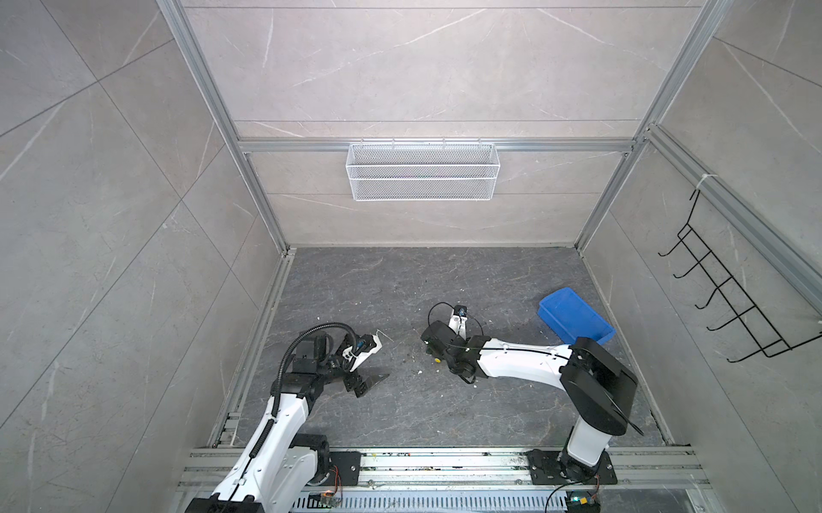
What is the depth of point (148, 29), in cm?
64.9
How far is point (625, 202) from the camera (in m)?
1.027
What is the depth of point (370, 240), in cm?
125.8
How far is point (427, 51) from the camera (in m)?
0.766
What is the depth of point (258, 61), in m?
0.783
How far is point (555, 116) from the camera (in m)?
0.895
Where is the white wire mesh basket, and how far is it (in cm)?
(372, 177), 95.9 cm
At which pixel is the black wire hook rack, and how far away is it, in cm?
(771, 342), 58.9 cm
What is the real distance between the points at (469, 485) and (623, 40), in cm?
112.8
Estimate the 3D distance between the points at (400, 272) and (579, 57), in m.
0.808
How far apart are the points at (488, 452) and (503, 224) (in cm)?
77.3
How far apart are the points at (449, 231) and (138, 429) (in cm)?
102.5
